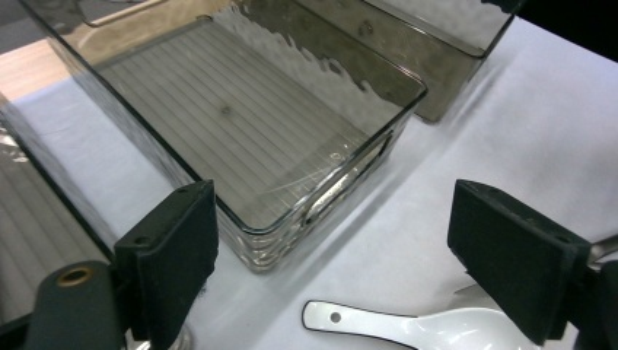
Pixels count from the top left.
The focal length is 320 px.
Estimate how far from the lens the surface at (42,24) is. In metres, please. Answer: 0.205 m
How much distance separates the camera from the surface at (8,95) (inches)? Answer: 10.4 in
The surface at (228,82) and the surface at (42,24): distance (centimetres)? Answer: 13.4 cm
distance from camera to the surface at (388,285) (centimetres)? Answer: 21.2 cm
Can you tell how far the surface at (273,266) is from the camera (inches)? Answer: 8.1 in
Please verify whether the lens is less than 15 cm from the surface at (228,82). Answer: no
